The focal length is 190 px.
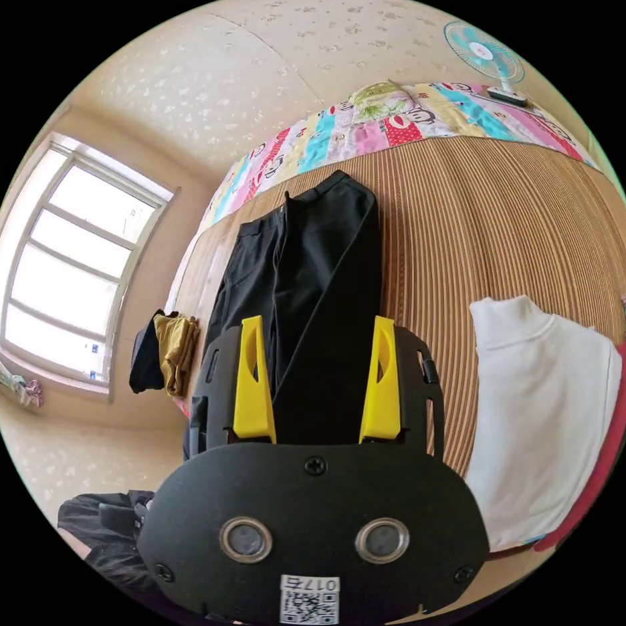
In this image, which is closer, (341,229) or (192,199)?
(341,229)

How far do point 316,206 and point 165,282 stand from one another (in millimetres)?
1461

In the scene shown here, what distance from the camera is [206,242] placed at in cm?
79.8

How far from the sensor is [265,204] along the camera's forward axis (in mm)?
568

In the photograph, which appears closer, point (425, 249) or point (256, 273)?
point (425, 249)

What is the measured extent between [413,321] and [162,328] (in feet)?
2.675

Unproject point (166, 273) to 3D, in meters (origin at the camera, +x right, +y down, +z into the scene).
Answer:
(-1.176, -0.329, 1.236)

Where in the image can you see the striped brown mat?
(476, 221)

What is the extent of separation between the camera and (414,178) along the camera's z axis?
29.5 centimetres

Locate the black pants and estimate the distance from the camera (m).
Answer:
(316, 288), 0.308 m

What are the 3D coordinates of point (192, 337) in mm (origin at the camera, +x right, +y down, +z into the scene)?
(-392, 75, 539)

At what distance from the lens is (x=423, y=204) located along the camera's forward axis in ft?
0.890

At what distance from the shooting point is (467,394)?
16.6 centimetres

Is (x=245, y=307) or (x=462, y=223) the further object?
(x=245, y=307)

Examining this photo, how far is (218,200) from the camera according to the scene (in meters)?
0.969

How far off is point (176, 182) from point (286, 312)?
182.7 centimetres

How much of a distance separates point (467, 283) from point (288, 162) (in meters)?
0.755

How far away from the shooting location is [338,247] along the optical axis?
1.012ft

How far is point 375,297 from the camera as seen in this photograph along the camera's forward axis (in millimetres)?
246
